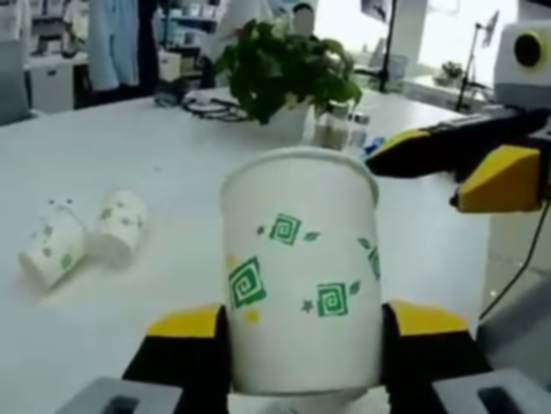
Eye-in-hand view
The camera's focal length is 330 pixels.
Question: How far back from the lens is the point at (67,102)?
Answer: 88.9 inches

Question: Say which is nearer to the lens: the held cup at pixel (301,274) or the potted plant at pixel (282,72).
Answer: the held cup

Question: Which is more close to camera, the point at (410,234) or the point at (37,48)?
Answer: the point at (410,234)

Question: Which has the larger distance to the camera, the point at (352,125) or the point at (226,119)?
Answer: the point at (226,119)

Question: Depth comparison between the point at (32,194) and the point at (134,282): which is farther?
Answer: the point at (32,194)

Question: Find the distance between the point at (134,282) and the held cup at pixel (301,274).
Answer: 12.8 inches

